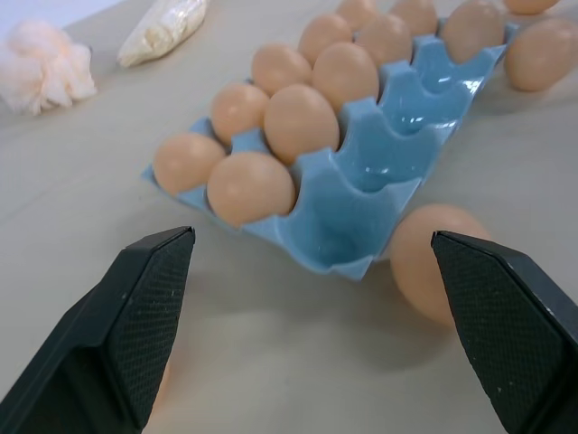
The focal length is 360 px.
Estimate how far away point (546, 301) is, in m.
0.06
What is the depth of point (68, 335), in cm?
5.8
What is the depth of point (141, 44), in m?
0.38
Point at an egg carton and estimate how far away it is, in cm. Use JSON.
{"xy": [356, 189], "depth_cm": 17.4}
